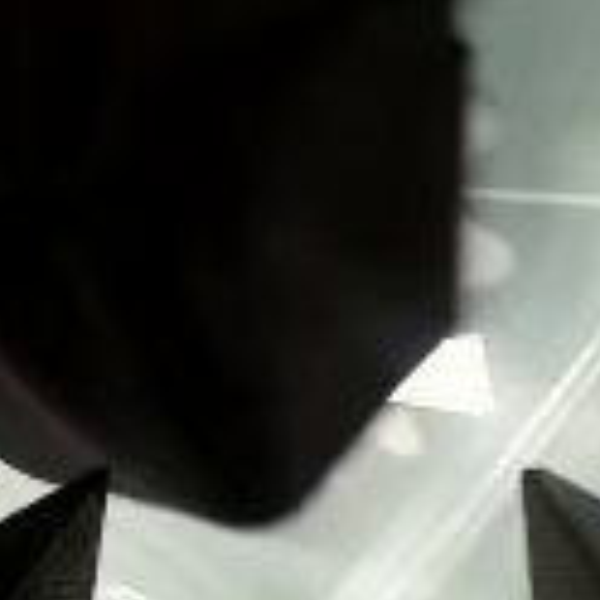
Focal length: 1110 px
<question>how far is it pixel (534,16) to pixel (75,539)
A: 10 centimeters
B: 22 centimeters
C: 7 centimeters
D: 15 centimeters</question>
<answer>A: 10 centimeters</answer>
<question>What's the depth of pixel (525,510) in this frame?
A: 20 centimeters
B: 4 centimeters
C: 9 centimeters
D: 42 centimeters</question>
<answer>A: 20 centimeters</answer>
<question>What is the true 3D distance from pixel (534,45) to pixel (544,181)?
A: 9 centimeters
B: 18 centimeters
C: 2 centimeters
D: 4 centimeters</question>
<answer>C: 2 centimeters</answer>
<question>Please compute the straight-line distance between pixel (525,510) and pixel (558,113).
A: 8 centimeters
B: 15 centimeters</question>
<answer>A: 8 centimeters</answer>
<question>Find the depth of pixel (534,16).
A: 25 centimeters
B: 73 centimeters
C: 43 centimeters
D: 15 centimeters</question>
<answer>D: 15 centimeters</answer>
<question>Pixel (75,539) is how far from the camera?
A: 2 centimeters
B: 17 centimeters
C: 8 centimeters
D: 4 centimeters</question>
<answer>B: 17 centimeters</answer>
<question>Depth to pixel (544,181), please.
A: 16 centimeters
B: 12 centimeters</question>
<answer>A: 16 centimeters</answer>
